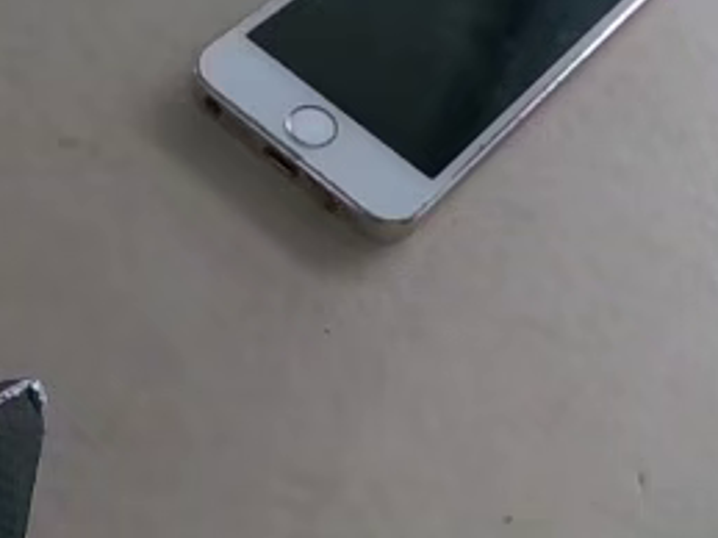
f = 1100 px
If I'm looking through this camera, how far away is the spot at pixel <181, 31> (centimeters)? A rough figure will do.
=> 23 cm
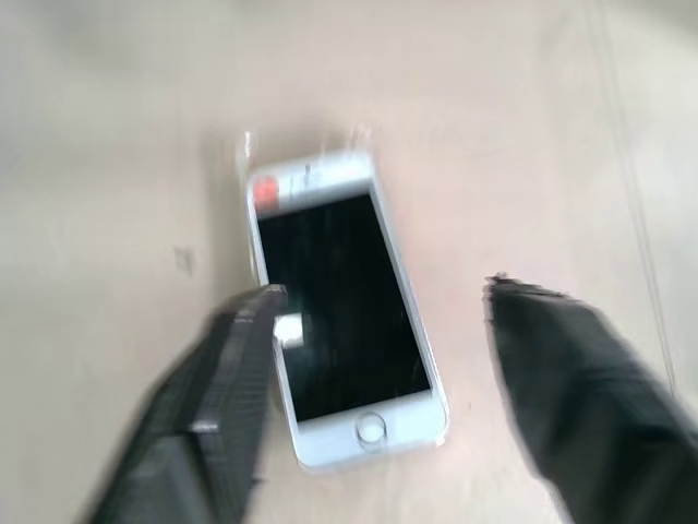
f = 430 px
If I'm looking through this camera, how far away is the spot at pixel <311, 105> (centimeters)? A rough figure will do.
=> 21 cm
